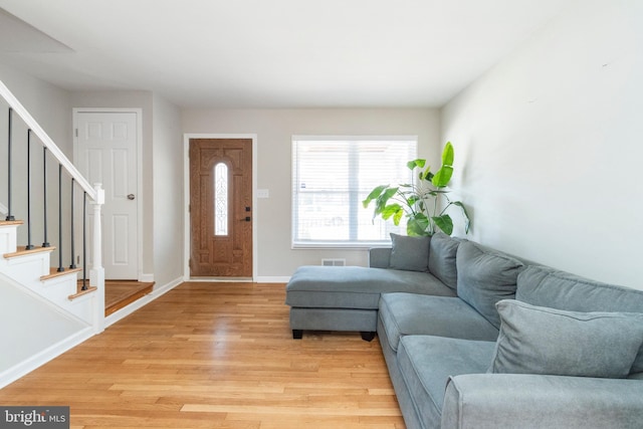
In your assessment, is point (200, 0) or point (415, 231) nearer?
point (200, 0)

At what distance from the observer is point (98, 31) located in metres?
2.29

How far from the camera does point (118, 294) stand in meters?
3.11

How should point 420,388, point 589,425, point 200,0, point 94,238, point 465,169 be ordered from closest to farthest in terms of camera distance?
point 589,425
point 420,388
point 200,0
point 94,238
point 465,169

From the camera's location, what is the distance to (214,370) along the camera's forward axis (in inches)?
83.0

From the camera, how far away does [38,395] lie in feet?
5.95

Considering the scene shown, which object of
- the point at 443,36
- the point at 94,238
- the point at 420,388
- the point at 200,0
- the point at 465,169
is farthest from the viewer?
the point at 465,169

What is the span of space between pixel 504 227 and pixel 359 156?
2.13 meters

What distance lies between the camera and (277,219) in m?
4.23

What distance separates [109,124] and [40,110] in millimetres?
606

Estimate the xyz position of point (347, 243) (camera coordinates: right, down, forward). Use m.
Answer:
(0.36, 0.41, 4.22)

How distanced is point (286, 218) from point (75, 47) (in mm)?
2741

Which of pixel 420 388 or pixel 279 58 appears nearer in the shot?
pixel 420 388

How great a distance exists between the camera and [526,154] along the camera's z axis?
2.30 metres

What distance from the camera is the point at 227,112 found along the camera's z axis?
420 cm

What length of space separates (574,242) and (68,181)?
492 centimetres

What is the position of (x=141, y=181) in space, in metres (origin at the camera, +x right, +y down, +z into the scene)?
(-2.15, -0.40, 3.60)

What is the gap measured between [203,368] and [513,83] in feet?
10.7

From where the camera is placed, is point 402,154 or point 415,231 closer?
point 415,231

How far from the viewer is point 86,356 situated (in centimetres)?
228

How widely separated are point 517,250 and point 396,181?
201 cm

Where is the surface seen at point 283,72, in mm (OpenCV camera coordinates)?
(-372, -1399, 2971)

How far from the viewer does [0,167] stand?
113 inches
